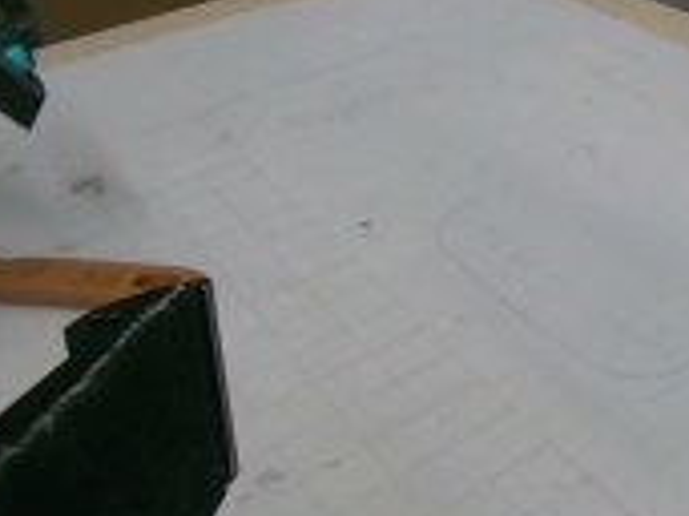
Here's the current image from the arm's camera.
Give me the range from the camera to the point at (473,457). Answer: roughly 27.9 centimetres
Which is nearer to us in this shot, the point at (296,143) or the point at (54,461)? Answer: the point at (54,461)
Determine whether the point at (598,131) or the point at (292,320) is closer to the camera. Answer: the point at (292,320)
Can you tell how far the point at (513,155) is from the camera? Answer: roughly 43.5 centimetres
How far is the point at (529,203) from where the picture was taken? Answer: roughly 39.6 centimetres
